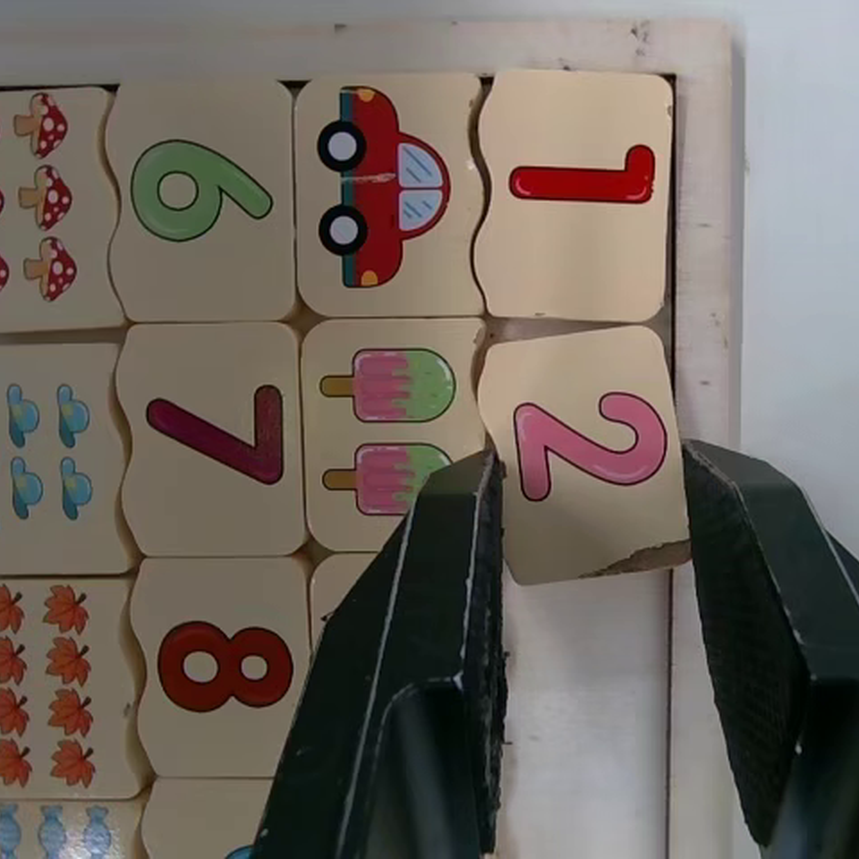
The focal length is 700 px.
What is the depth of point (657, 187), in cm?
10.1
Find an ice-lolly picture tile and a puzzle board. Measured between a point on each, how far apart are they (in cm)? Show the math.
Ice-lolly picture tile: at (391, 188), depth ~ 10.2 cm
Puzzle board: at (618, 45), depth ~ 10.2 cm
Offset across the image ~ 4.0 cm
Depth offset = 10.2 - 10.2 = 0.0 cm
Distance = sqrt(offset across the image**2 + depth offset**2) = sqrt(4.0**2 + 0.0**2) = 4.0 cm
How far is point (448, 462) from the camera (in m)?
0.104
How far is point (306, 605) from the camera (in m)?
0.106
